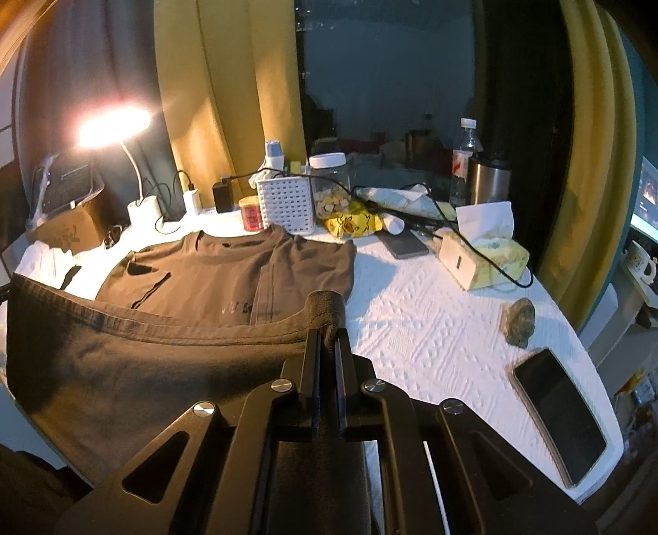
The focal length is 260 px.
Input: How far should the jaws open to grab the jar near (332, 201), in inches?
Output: 2.6
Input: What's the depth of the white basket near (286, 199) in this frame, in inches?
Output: 17.2
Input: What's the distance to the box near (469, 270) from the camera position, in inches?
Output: 11.9
